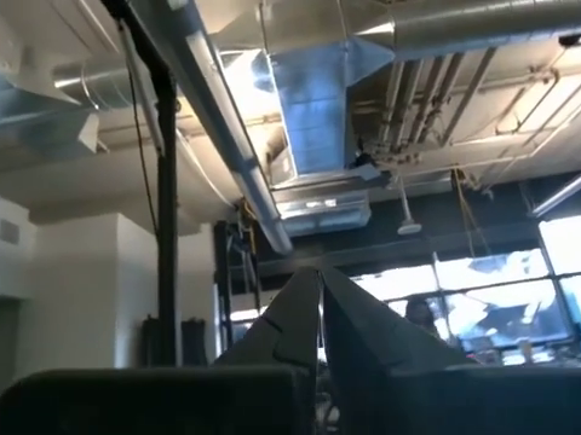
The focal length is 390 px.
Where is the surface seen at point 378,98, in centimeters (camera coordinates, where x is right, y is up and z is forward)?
(75.8, 103.1, 340.1)

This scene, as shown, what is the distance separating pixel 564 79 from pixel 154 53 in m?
3.523

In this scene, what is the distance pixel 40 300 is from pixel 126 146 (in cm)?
187.9

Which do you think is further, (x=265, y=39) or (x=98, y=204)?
(x=98, y=204)

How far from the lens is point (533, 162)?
4541 mm

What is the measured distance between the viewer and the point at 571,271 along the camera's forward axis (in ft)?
15.043

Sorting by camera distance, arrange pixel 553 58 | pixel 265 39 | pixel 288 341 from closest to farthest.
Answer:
1. pixel 288 341
2. pixel 265 39
3. pixel 553 58

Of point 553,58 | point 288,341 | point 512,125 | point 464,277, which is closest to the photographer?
point 288,341

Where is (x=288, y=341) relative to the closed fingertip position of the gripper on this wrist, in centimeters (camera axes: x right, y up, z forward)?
(-1.0, -0.2, -4.5)

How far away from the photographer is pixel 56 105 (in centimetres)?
236.6

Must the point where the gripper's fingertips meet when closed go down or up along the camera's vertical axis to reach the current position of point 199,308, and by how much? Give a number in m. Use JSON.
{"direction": "down", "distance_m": 1.004}

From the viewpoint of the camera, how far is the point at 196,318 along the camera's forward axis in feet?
14.310

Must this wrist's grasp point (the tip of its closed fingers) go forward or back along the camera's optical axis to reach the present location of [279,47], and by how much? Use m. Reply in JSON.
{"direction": "forward", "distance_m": 2.067}

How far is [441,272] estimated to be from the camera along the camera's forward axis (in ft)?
15.904

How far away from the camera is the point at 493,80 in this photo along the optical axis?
3246 mm

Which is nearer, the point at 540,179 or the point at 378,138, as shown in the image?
the point at 378,138

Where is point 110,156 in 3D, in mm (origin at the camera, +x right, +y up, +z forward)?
(-1611, 548, 3505)

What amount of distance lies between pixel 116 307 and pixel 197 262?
1.040 metres

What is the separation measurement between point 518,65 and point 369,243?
2.620m

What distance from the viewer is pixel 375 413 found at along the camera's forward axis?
6.4 centimetres

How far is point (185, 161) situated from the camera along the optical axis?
3.693 meters

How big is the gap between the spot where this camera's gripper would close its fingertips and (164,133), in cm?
96.6

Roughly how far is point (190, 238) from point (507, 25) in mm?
3780

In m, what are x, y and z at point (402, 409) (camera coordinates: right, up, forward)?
(0.015, -0.026, 0.054)

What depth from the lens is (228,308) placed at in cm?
440.7

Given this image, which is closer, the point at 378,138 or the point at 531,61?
the point at 531,61

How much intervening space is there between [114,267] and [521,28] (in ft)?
12.843
